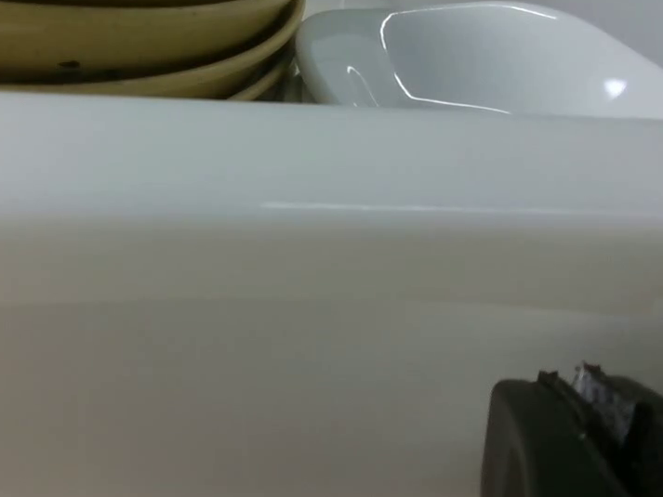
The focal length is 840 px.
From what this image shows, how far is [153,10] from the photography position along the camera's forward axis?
0.200 meters

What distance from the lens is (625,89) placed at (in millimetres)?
292

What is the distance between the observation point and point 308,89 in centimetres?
26.1

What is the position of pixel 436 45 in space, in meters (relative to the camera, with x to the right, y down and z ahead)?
(0.036, -0.070, 0.292)

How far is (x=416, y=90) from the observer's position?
28.7cm

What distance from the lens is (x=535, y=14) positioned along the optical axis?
11.75 inches

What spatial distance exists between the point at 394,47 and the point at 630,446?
0.208 metres

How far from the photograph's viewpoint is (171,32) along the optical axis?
209mm

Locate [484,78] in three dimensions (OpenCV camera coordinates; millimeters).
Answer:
(52, -58, 294)

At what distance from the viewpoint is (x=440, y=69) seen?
0.292 m

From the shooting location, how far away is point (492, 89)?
0.968 feet

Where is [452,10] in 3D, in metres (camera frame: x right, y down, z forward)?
(0.042, -0.083, 0.297)

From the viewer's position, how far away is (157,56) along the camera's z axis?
0.694 feet
